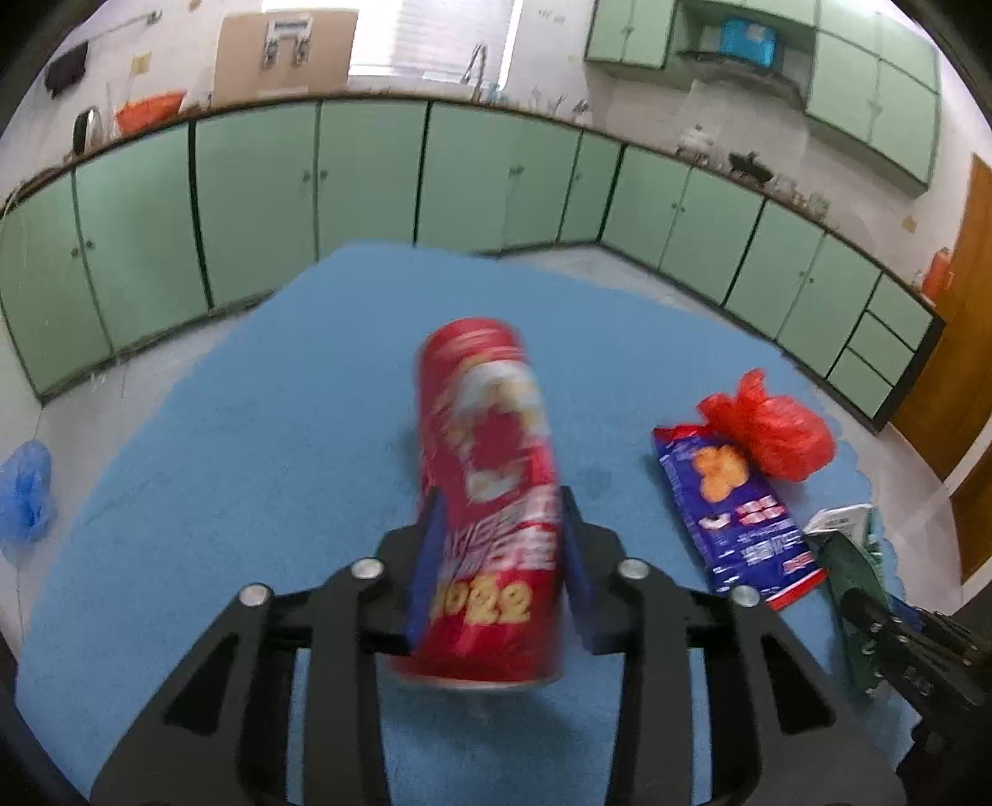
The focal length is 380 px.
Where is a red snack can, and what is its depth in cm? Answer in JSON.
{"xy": [490, 496], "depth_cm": 11.3}
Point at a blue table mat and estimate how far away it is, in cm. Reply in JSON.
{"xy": [217, 465], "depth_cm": 16.1}
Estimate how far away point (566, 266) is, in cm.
192.3
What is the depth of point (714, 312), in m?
1.865
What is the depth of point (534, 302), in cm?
34.6
